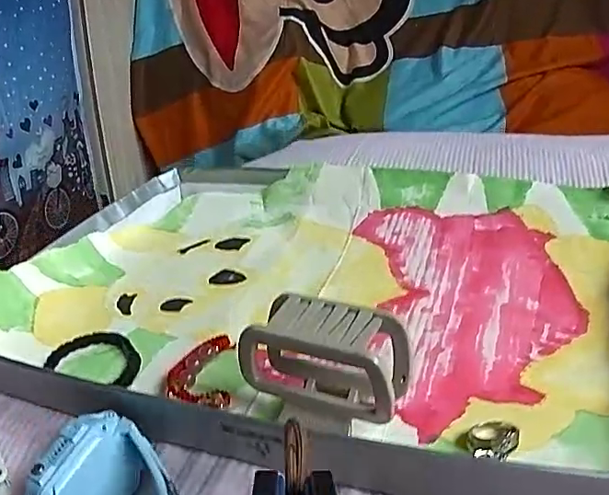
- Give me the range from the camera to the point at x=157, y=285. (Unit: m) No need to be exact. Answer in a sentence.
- The z-distance from the camera to the point at x=157, y=285 is 0.3 m.
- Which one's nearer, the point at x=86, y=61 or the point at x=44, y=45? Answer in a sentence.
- For the point at x=86, y=61 versus the point at x=44, y=45, closer to the camera is the point at x=44, y=45.
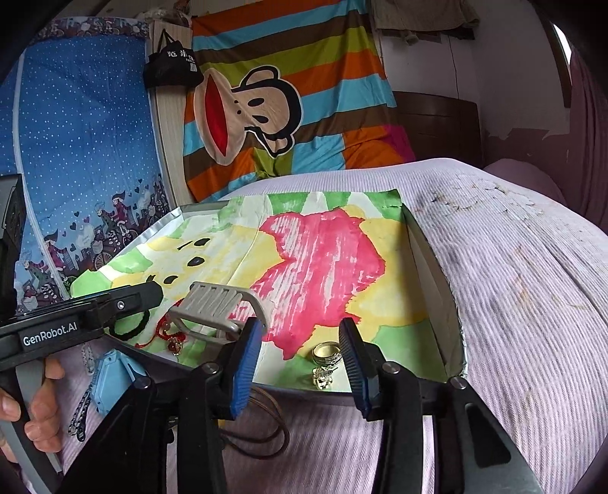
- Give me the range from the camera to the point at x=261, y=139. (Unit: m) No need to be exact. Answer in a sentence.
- The z-distance from the camera to the point at x=261, y=139 is 1.2 m.
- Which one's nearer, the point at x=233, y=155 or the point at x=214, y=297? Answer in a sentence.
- For the point at x=233, y=155 versus the point at x=214, y=297, closer to the camera is the point at x=214, y=297.
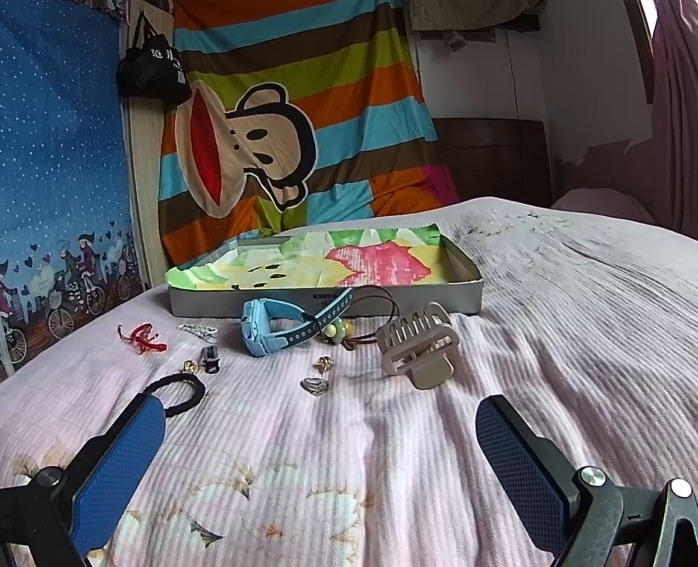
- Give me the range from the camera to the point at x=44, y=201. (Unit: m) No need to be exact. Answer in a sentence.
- The z-distance from the camera to the point at x=44, y=201 is 0.8 m.
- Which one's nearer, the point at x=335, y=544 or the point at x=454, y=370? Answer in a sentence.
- For the point at x=335, y=544 versus the point at x=454, y=370, closer to the camera is the point at x=335, y=544.
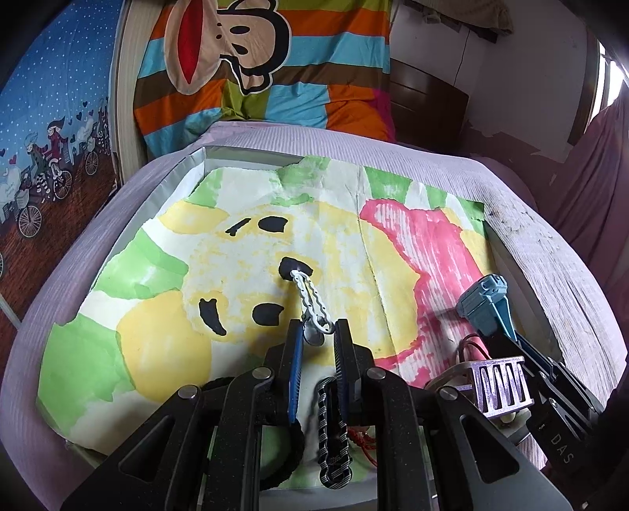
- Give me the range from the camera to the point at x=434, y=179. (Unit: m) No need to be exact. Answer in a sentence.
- The z-distance from the camera to the point at x=434, y=179 is 0.3 m.
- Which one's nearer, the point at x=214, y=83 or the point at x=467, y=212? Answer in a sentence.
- For the point at x=214, y=83 versus the point at x=467, y=212, closer to the camera is the point at x=467, y=212.
